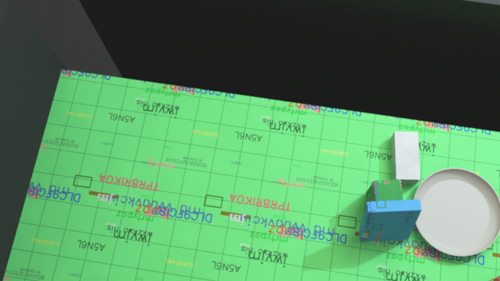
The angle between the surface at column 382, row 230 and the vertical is 14 degrees.
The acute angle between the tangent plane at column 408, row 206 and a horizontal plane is 14 degrees.
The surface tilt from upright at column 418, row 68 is 0 degrees.
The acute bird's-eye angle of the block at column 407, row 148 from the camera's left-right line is 88 degrees.
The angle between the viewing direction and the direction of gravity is 18 degrees.
